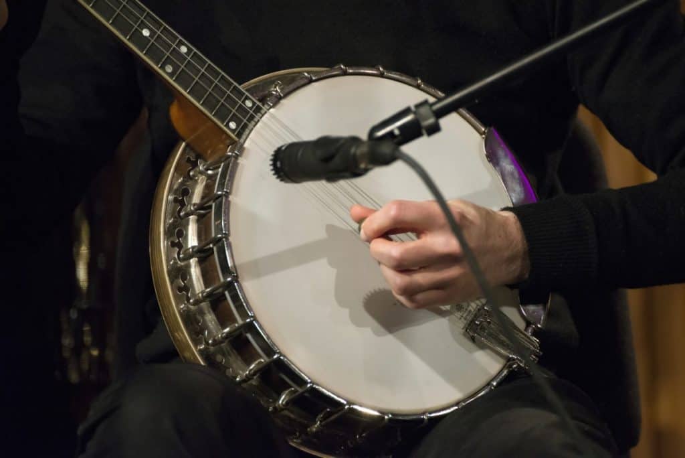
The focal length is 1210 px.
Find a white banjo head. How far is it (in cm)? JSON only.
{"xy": [340, 267], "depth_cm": 107.0}
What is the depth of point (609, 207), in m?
1.06
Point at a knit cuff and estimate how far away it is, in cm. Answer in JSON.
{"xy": [558, 244], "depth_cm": 104.4}
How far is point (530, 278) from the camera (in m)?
1.05
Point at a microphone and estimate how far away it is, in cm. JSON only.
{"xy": [330, 159], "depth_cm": 82.7}
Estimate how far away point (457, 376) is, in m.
1.08
